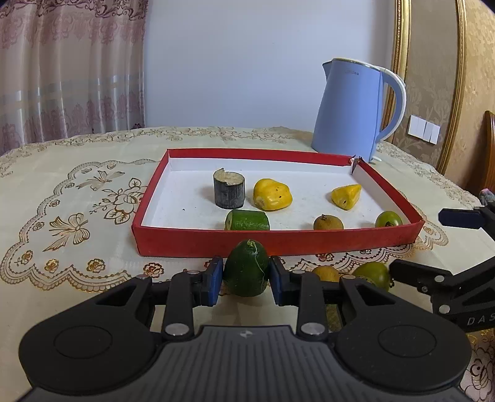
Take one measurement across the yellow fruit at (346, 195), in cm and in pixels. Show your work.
True size ≈ 3.1 cm
Opposite edges: (344, 185), (350, 209)
Apparent size = √((350 - 344)² + (209 - 185)²) = 25 px
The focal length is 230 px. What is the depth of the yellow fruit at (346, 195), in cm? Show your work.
Distance from the camera = focal length × true size / apparent size = 230 × 3.1 / 25 = 28.5 cm
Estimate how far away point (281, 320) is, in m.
0.149
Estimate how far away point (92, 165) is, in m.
0.336
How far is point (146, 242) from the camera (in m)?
0.177
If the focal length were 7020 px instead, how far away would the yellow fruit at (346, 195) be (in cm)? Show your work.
Distance from the camera = focal length × true size / apparent size = 7020 × 3.1 / 25 = 870.5 cm
